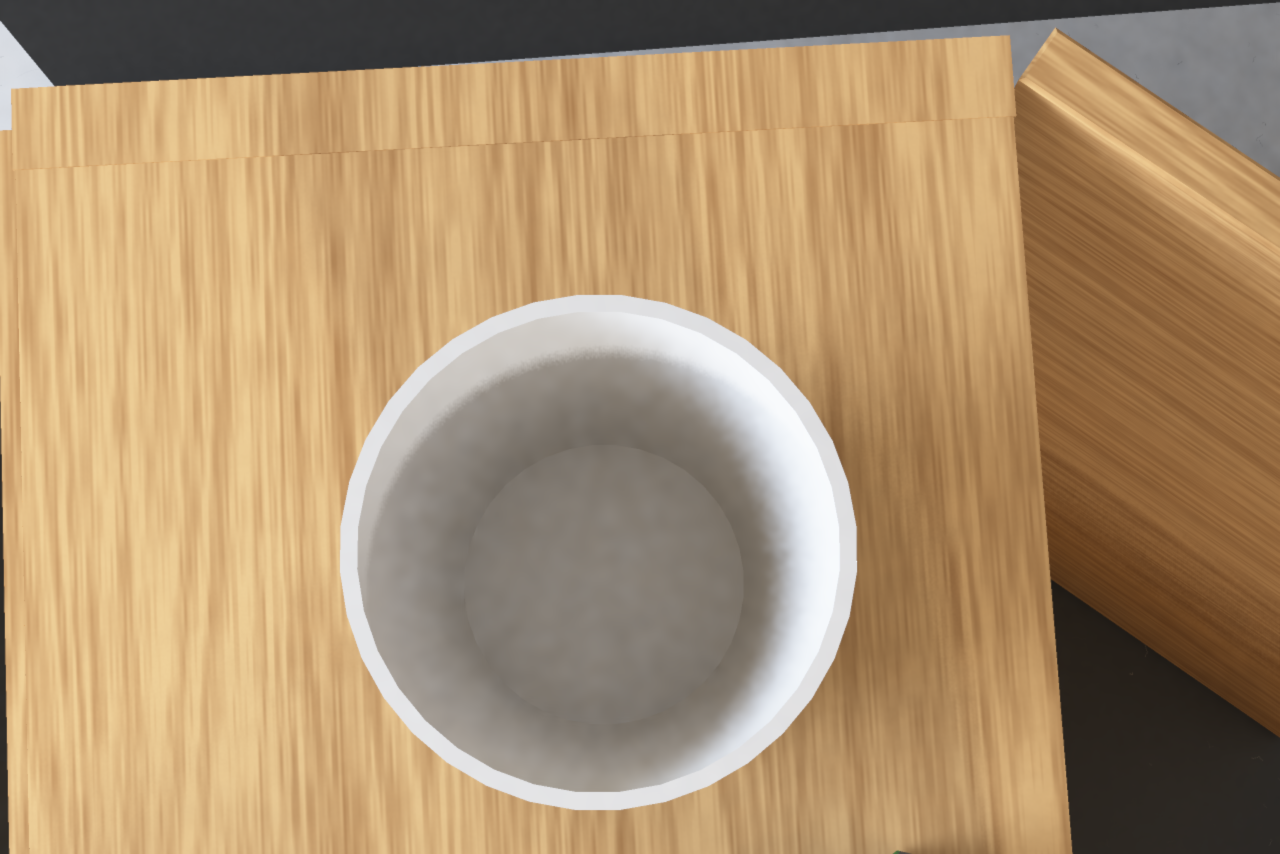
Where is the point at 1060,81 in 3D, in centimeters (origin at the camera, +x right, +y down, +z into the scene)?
(8.8, -7.2, 52.2)

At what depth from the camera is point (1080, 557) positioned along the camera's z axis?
936 mm

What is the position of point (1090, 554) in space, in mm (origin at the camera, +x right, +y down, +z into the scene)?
(166, 47, 919)

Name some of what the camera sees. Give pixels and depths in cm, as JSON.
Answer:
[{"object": "cup", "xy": [598, 552], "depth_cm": 50.3}]

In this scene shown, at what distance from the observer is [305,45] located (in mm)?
1674

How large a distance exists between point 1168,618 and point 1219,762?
105 millimetres

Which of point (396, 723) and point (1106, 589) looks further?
point (1106, 589)

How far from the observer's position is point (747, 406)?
0.451 meters

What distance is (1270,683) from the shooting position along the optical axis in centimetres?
92.1

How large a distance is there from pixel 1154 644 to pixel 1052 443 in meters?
0.228

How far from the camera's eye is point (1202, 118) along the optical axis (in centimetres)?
173.7

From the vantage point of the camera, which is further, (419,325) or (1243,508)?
(1243,508)

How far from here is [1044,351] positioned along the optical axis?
704 mm

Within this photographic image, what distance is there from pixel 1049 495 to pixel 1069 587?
0.142m

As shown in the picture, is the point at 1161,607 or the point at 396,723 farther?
the point at 1161,607

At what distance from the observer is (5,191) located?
518 mm

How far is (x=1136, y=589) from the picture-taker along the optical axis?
92.3 cm

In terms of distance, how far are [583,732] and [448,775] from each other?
0.107 ft
